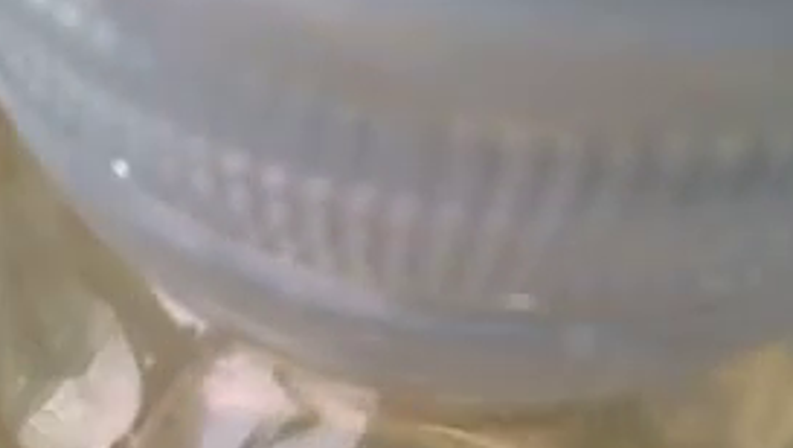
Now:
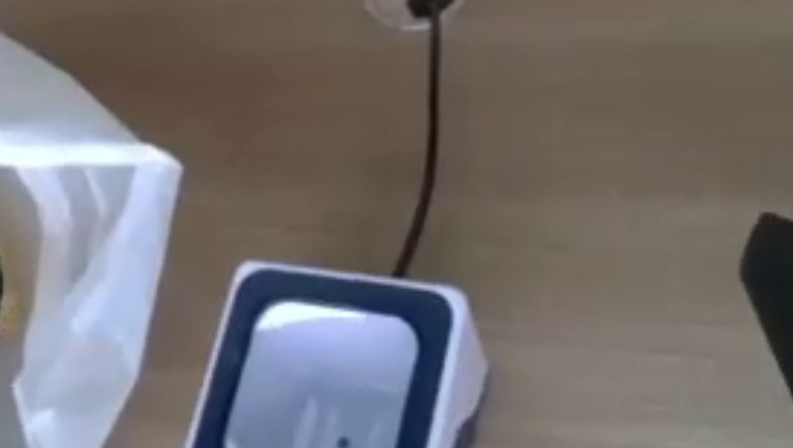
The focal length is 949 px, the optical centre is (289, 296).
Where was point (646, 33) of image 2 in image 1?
out of view
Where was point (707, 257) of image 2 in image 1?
out of view
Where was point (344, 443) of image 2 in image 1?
out of view
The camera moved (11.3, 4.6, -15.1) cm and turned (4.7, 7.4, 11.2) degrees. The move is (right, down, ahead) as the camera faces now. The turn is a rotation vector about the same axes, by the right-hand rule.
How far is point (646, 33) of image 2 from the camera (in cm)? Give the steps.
Match in image 1: out of view, so can't triangulate
Estimated depth ≈ 46.3 cm
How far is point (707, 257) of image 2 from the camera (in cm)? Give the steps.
Match in image 1: out of view, so can't triangulate
Estimated depth ≈ 39.8 cm
